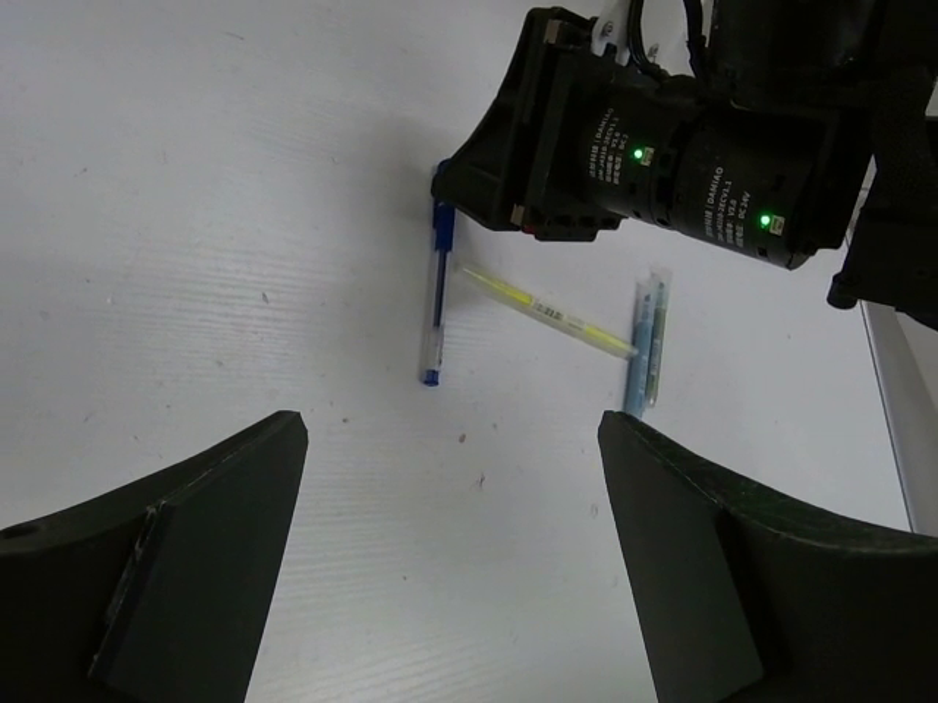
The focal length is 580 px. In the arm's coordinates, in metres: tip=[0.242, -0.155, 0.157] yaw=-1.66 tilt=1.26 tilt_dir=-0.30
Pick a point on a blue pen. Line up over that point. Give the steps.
Blue pen: pixel (444, 213)
Spot straight below the gripper: (288, 478)
Error right in the image ≈ 0.077 m
Error up in the image ≈ 0.162 m
Image right, in the arm's axes = (cos(yaw), sin(yaw)) = (cos(-1.66), sin(-1.66)) = (-0.089, -0.996)
Image up, in the arm's axes = (-sin(yaw), cos(yaw)) = (0.996, -0.089)
Move = error right × image right + error up × image up = 0.077 × (-0.089, -0.996) + 0.162 × (0.996, -0.089) = (0.154, -0.091) m
Target = tip + move = (0.242, -0.155) + (0.154, -0.091) = (0.396, -0.246) m
Distance to move = √(0.154² + (-0.091)²) = 0.179 m
Lined up before moving (within 0.02 m)? 0.179 ≥ 0.02, so no
